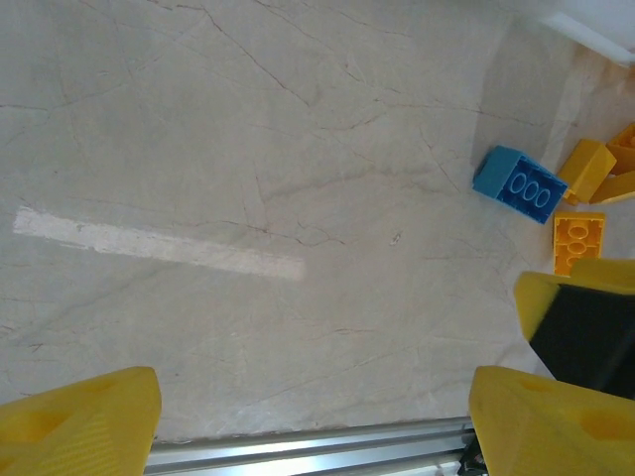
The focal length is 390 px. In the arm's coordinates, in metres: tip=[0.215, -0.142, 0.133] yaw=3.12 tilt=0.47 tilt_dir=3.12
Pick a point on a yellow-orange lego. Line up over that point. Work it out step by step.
Yellow-orange lego: at (578, 230)
Going straight down, the gripper lands at: (201, 217)
Gap right in the image ≈ 0.276 m
Gap up in the image ≈ -0.055 m
Image right, in the arm's axes = (cos(yaw), sin(yaw)) = (cos(3.12), sin(3.12)) = (-1.000, 0.022)
Image up, in the arm's axes = (-sin(yaw), cos(yaw)) = (-0.022, -1.000)
Move = gap right * image right + gap up * image up = 0.276 * (-1.000, 0.022) + (-0.055) * (-0.022, -1.000) = (-0.275, 0.061) m
Goal = tip + move = (0.215, -0.142) + (-0.275, 0.061) = (-0.060, -0.081) m
Length of the move = sqrt((-0.275)^2 + 0.061^2) = 0.282 m
Lined up already (within 0.02 m)? 0.282 >= 0.02, so no
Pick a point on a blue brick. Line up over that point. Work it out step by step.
Blue brick: at (510, 178)
Going straight down, the gripper lands at: (201, 217)
Gap right in the image ≈ 0.183 m
Gap up in the image ≈ 0.000 m
Image right, in the arm's axes = (cos(yaw), sin(yaw)) = (cos(3.12), sin(3.12)) = (-1.000, 0.022)
Image up, in the arm's axes = (-sin(yaw), cos(yaw)) = (-0.022, -1.000)
Move = gap right * image right + gap up * image up = 0.183 * (-1.000, 0.022) + 0.000 * (-0.022, -1.000) = (-0.183, 0.004) m
Goal = tip + move = (0.215, -0.142) + (-0.183, 0.004) = (0.032, -0.138) m
Length of the move = sqrt((-0.183)^2 + 0.004^2) = 0.183 m
Lined up already (within 0.02 m)? 0.183 >= 0.02, so no
